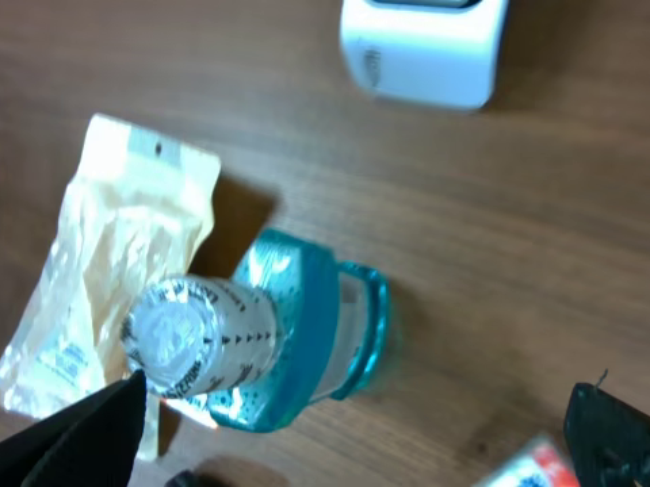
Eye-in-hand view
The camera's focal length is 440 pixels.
From the lens, point <389, 334> is about 26.5 cm away.
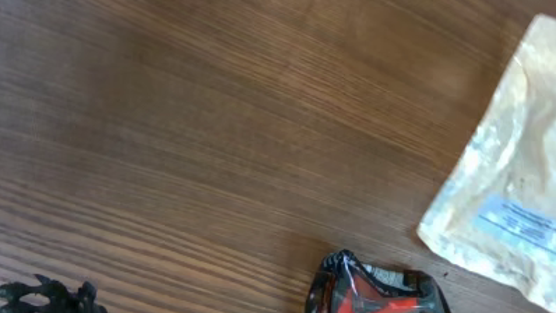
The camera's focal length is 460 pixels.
From the lens, point <548, 126> is about 33.7 cm away.
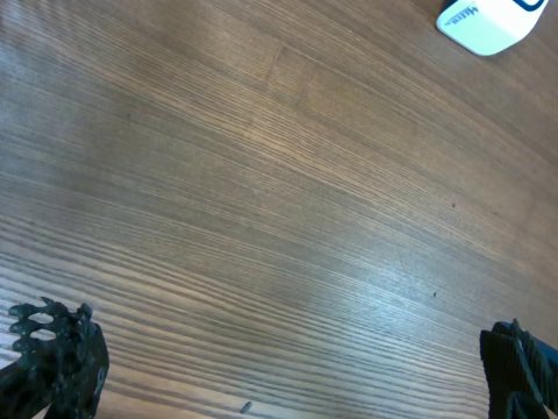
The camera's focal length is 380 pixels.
From the lens, point <498, 397> is about 8.6 cm away.
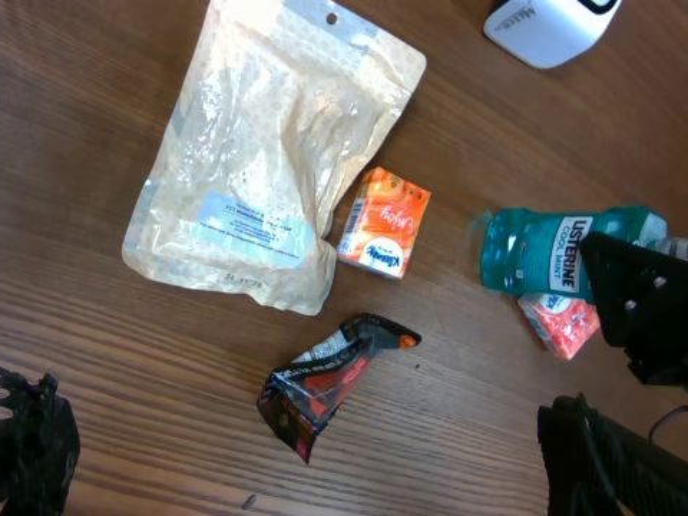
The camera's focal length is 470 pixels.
From the lens, point <440, 208> is about 41.3 cm away.
